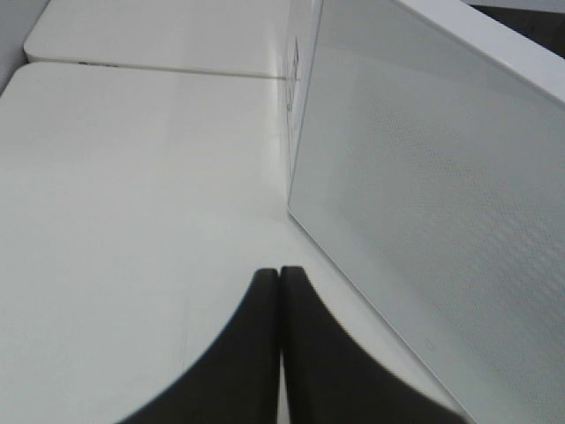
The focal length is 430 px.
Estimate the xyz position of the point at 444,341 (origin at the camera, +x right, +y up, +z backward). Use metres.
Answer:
(0.124, -0.113, -0.334)

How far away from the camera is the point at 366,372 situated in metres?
0.071

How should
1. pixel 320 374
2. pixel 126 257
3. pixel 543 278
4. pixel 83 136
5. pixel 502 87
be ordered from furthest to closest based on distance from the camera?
pixel 83 136, pixel 126 257, pixel 543 278, pixel 502 87, pixel 320 374

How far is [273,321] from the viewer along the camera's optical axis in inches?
3.63

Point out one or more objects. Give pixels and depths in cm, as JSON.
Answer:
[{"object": "bench", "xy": [132, 176], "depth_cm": 50.1}]

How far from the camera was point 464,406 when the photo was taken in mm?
352

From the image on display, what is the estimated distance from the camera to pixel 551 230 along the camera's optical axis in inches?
8.80

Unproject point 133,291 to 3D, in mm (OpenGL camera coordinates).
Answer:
(-135, -91, -403)

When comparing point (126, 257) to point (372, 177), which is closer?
point (372, 177)

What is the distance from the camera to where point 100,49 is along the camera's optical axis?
67.8 centimetres

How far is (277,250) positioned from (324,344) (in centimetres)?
36.6

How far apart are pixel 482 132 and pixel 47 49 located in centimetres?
66.2

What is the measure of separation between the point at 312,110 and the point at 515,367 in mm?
226

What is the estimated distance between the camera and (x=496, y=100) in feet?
0.712

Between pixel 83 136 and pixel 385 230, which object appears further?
pixel 83 136

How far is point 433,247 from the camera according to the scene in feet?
0.980

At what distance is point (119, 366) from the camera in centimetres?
35.8

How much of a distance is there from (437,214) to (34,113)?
0.514 m
